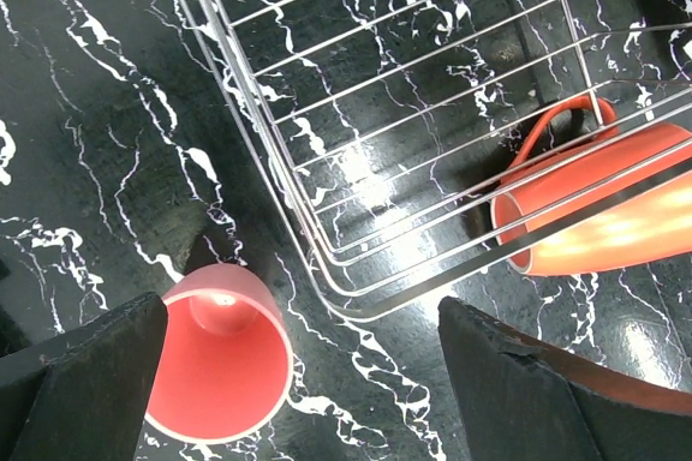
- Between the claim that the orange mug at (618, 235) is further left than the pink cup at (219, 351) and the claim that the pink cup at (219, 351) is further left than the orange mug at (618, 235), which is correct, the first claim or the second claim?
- The second claim.
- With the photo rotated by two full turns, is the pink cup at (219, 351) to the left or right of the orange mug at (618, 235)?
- Left.
